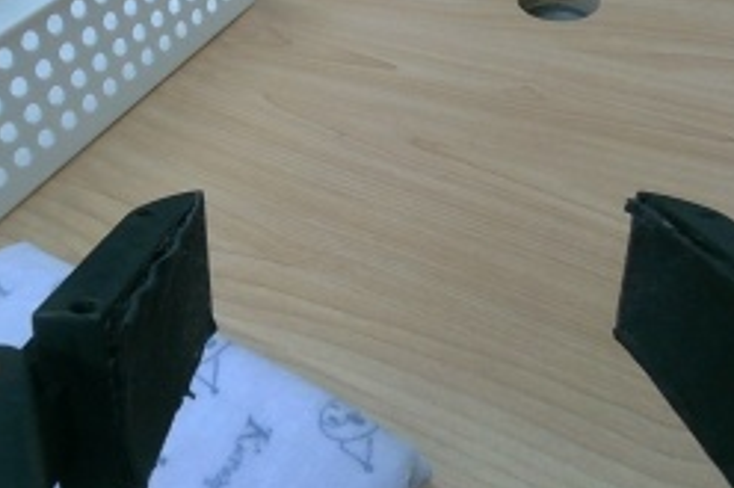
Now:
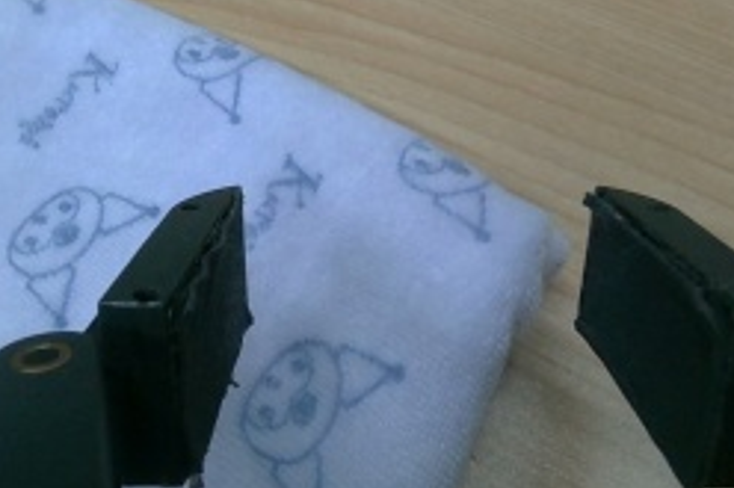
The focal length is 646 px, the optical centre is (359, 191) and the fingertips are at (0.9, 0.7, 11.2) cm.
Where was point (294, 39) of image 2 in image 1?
[253, 317]
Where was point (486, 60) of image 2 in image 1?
[385, 328]
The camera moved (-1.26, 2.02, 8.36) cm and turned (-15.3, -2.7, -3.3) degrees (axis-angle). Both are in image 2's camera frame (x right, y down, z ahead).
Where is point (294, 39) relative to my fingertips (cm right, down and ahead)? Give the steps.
Same point in image 1: (253, 317)
Lens distortion: small
With the camera's turn undone = (253, 317) rotated by (15.3, 2.7, 3.3) degrees = (284, 137)
Disparity in y = 137 - 39 = 98 px
Pixels from centre = 137 - 191 = -54 px
Depth = (focal length * move down - pixels from centre * move ahead) / disparity = (646 * 2.02 - (-54) * 8.36) / 98 = (1304.92 - (-451.44)) / 98 = 1756.36 / 98 = 17.9 cm
Right of the camera = (x - centre x) * depth / focal length = (294 - 359) * 17.9 / 646 = -1.8 cm
Down from the camera = (y - centre y) * depth / focal length = (39 - 191) * 17.9 / 646 = -4.2 cm
From the fingertips = (right, down, depth) - fingertips = (-1.8, -4.2, 17.9) - (0.9, 0.7, 11.2) = (-2.7, -4.9, 6.7) cm
Between the fingers? no
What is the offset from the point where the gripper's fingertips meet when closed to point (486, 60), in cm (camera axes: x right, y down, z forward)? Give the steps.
Same point in image 1: (385, 328)
Lens distortion: small
With the camera's turn undone = (385, 328) rotated by (15.3, 2.7, 3.3) degrees = (412, 156)
Disparity in y = 156 - 60 = 96 px
Pixels from centre = 156 - 191 = -35 px
Depth = (focal length * move down - pixels from centre * move ahead) / disparity = (646 * 2.02 - (-35) * 8.36) / 96 = (1304.92 - (-292.6)) / 96 = 1597.52 / 96 = 16.6 cm
Right of the camera = (x - centre x) * depth / focal length = (486 - 359) * 16.6 / 646 = 3.3 cm
Down from the camera = (y - centre y) * depth / focal length = (60 - 191) * 16.6 / 646 = -3.4 cm
From the fingertips = (right, down, depth) - fingertips = (3.3, -3.4, 16.6) - (0.9, 0.7, 11.2) = (2.4, -4.1, 5.4) cm
Between the fingers? no
